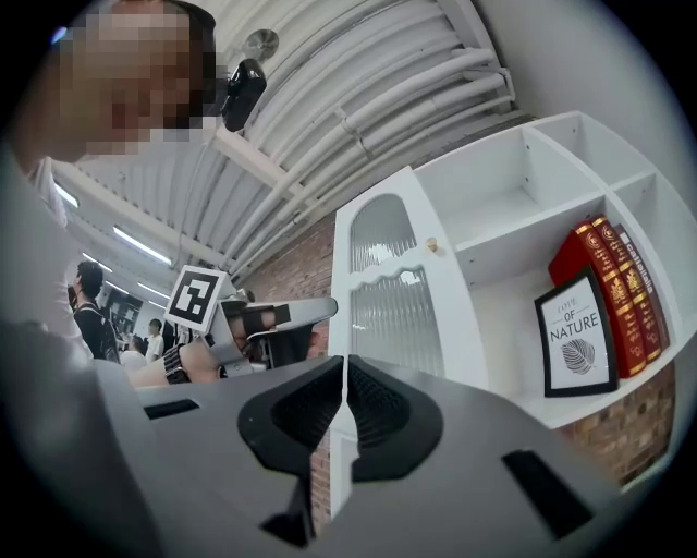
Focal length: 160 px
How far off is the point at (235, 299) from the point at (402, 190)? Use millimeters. approx 441 millimeters
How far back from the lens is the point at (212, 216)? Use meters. Maybe 1.693 meters.
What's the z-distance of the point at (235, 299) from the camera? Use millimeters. 151 millimeters or so.
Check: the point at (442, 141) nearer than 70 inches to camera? yes
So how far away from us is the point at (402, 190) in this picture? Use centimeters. 39.7 centimeters or so.
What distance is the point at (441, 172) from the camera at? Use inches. Around 16.5 inches.
